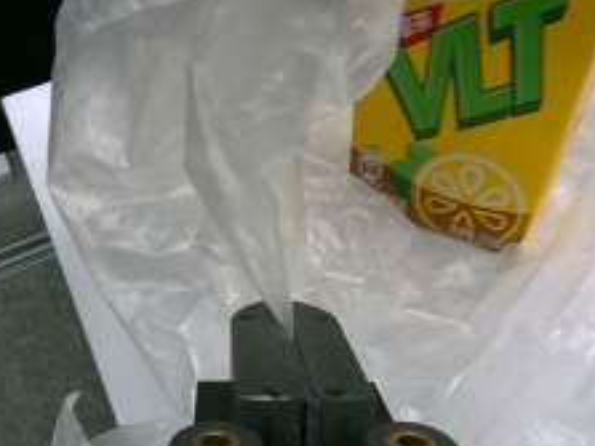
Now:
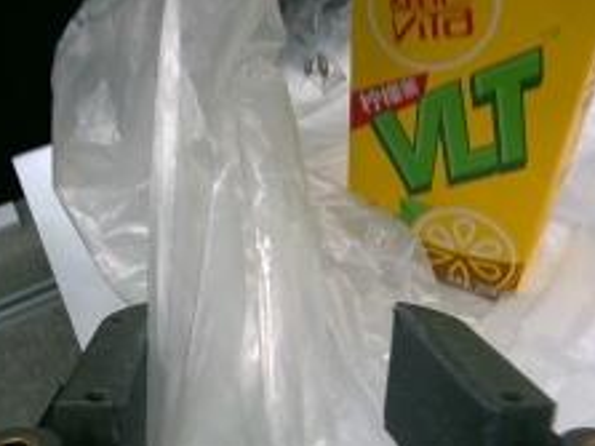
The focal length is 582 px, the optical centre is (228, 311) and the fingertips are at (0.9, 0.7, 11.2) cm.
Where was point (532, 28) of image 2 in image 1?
out of view
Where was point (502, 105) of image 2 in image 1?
[521, 41]
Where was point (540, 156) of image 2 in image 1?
[556, 98]
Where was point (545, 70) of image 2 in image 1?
[569, 1]
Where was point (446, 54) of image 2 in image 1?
out of view
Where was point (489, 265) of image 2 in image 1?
[495, 215]
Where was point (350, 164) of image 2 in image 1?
[355, 107]
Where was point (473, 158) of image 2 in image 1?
[486, 100]
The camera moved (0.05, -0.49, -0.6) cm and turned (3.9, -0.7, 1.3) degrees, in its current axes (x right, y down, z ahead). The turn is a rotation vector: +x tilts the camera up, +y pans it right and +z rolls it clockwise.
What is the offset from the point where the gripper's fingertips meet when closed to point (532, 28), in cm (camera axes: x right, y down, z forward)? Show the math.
Same point in image 1: out of view, so can't triangulate
Estimated depth ~ 14.2 cm
Right of the camera = (x - centre x) * depth / focal length = (532 - 228) * 14.2 / 582 = 7.4 cm
Down from the camera = (y - centre y) * depth / focal length = (28 - 311) * 14.2 / 582 = -6.9 cm
From the fingertips = (right, down, depth) - fingertips = (7.4, -6.9, 14.2) - (0.9, 0.7, 11.2) = (6.5, -7.6, 3.0) cm
Is that point where the fingertips would close? no
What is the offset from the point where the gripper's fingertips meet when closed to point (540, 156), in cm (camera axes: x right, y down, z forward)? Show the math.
Same point in image 1: (556, 98)
Lens distortion: small
With the camera's turn undone = (556, 98) rotated by (-3.9, 0.7, -1.3) degrees = (553, 133)
Shift in y = 133 - 156 = -23 px
Pixels from centre = 133 - 311 = -178 px
Depth = (focal length * move down - pixels from centre * move ahead) / shift = (582 * (-0.49) - (-178) * (-0.6)) / (-23) = (-285.18 - 106.8) / (-23) = -391.98 / (-23) = 17.0 cm
Right of the camera = (x - centre x) * depth / focal length = (540 - 228) * 17.0 / 582 = 9.1 cm
Down from the camera = (y - centre y) * depth / focal length = (156 - 311) * 17.0 / 582 = -4.5 cm
From the fingertips = (right, down, depth) - fingertips = (9.1, -4.5, 17.0) - (0.9, 0.7, 11.2) = (8.2, -5.2, 5.8) cm
Is that point where the fingertips would close? no
